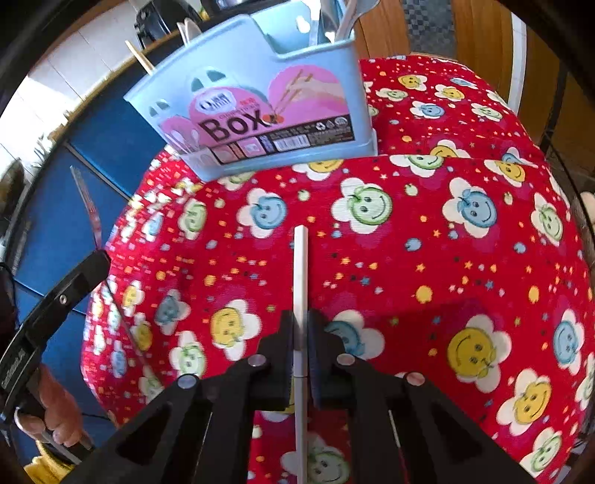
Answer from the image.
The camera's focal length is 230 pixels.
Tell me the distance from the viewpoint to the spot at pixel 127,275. 8.5 in
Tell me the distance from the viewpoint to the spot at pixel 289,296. 5.5 in
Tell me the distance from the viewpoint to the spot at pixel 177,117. 5.6 in
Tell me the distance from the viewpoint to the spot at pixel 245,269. 6.2 in
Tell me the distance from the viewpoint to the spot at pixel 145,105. 5.0 in
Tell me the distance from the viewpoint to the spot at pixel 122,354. 6.8 in
